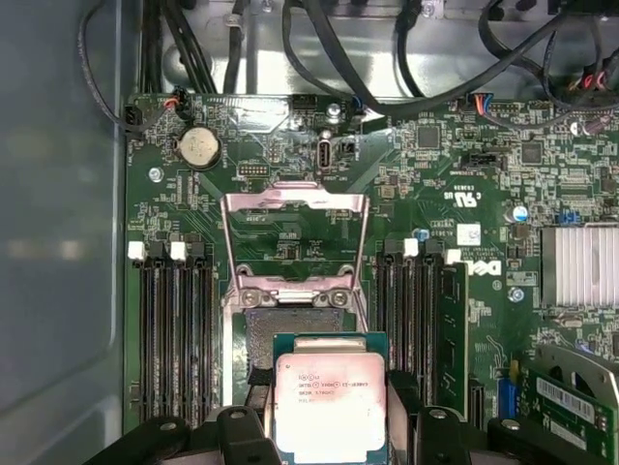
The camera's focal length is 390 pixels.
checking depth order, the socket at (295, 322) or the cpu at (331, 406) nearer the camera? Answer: That would be the cpu.
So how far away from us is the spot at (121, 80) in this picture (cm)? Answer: Somewhere near 20.3 cm.
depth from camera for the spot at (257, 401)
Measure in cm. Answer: I'd estimate 12.4 cm.
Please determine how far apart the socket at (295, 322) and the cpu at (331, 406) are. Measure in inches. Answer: Straight line: 2.3 in.
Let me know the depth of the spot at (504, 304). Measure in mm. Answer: Depth: 211 mm.
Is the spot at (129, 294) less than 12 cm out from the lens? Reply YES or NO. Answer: NO.
